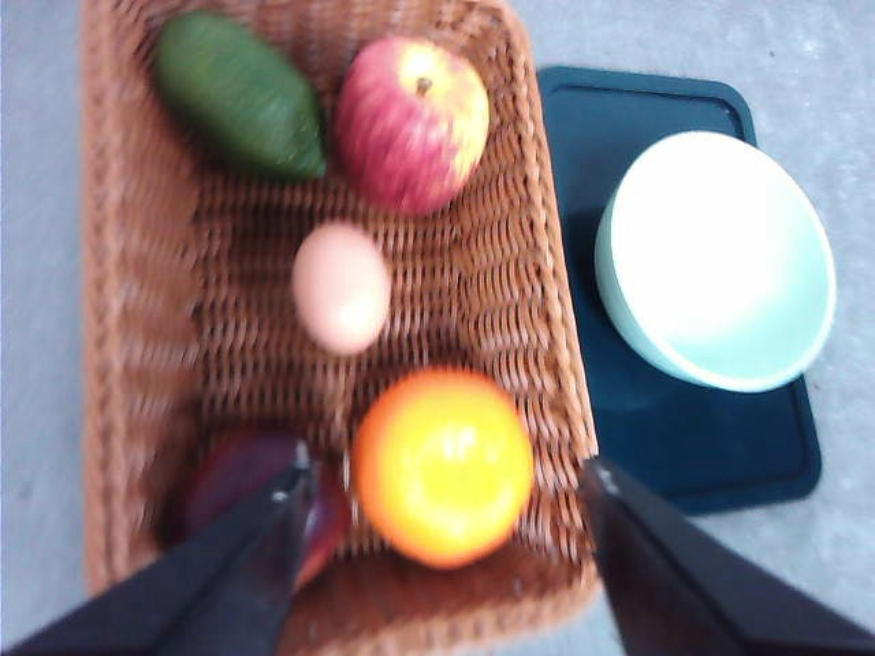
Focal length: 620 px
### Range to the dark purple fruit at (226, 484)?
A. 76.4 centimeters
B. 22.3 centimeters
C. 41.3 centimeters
B.

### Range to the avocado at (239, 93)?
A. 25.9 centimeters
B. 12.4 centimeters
A.

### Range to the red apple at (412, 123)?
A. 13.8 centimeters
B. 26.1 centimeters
B.

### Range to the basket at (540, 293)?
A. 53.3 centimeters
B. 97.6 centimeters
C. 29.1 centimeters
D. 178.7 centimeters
C.

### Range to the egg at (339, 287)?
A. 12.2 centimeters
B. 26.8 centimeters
B.

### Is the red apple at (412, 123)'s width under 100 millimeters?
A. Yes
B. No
A.

